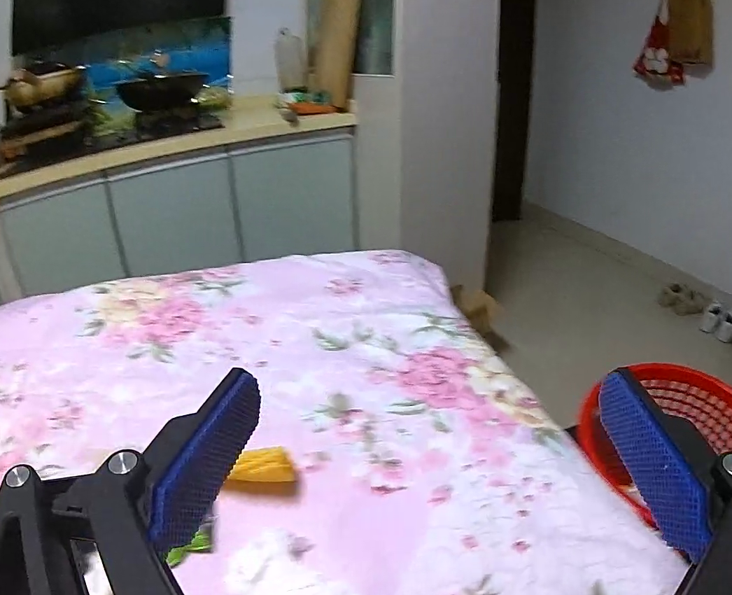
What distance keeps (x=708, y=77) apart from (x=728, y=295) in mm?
999

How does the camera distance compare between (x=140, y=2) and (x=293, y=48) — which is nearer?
(x=140, y=2)

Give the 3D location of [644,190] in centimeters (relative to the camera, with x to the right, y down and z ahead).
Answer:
(134.9, -50.4, 174.2)

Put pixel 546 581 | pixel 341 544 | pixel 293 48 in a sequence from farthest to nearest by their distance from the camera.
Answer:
pixel 293 48 → pixel 341 544 → pixel 546 581

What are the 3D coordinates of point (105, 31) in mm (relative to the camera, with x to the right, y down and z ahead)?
(-951, -868, 1083)

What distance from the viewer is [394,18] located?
2.938 feet

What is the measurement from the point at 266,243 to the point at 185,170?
0.34m

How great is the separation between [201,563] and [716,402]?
47.9 cm

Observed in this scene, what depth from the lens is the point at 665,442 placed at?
0.225 ft

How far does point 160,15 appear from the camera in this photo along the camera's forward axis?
1.15 metres

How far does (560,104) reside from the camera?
201.8cm

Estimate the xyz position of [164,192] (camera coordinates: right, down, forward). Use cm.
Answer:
(-56.1, -27.0, 107.1)

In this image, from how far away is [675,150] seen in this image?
1505 mm

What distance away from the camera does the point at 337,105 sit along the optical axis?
3.994 ft

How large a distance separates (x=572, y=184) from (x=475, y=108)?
4.549ft

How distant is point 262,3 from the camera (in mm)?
1362

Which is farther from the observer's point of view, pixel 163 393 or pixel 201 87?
pixel 201 87

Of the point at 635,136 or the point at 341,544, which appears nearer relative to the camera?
the point at 341,544

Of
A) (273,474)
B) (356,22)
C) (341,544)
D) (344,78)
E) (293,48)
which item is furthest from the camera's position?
(293,48)

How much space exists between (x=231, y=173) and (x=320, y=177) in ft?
0.90

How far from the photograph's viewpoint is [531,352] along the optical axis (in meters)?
1.43

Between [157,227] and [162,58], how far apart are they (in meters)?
0.56

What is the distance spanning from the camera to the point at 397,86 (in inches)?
38.01
